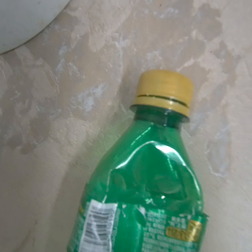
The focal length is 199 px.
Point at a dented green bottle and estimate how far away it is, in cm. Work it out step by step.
Location: (137, 226)
Endpoints: (82, 195), (206, 228)
Span in the image = sqrt((206 - 82)^2 + (228 - 195)^2) = 128 px
True span: about 6.2 cm
Distance = focal length * true span / span in the image = 199 * 6.2 / 128 = 9.6 cm
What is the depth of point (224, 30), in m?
0.112
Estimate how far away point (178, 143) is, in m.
0.097
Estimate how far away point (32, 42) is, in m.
0.147
